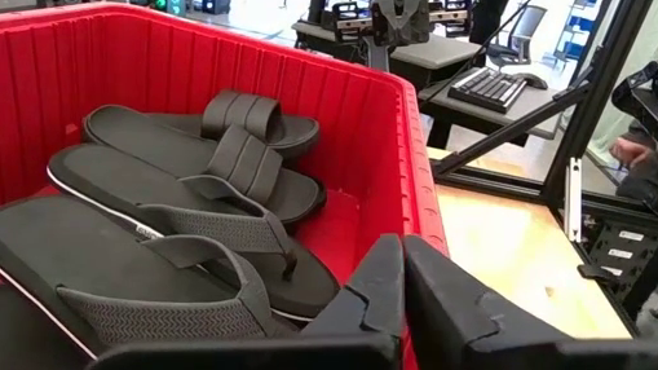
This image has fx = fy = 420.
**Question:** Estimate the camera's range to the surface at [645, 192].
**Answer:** Its depth is about 32.0 in.

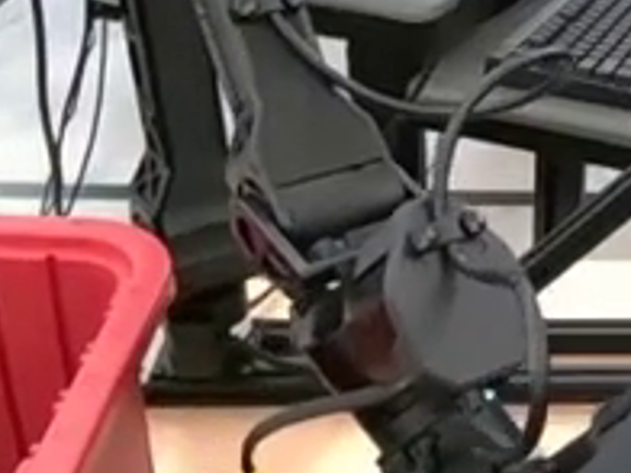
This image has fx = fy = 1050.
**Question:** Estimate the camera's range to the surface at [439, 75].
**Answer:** Its depth is about 40.8 in.

